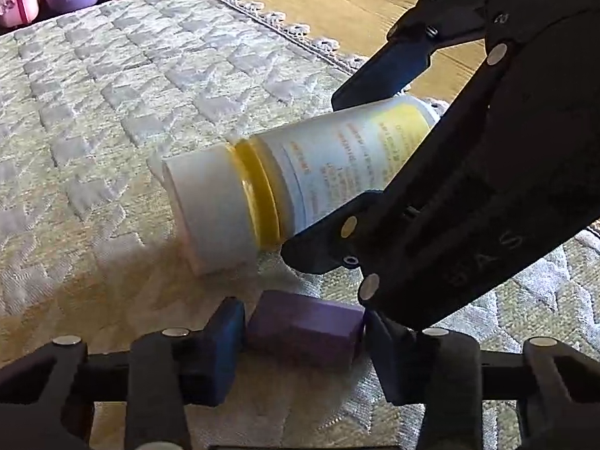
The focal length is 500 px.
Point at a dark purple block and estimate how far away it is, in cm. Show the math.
Pixel: (297, 327)
Edges: (297, 361), (311, 297)
Size in pixels = sqrt((311 - 297)**2 + (361 - 297)**2) = 66 px
Real size ~ 2.1 cm
Distance from the camera = focal length * real size / size in pixels = 500 * 2.1 / 66 = 15.9 cm
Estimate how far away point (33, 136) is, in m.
0.26
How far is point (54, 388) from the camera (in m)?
0.07
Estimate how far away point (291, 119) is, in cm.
27.2
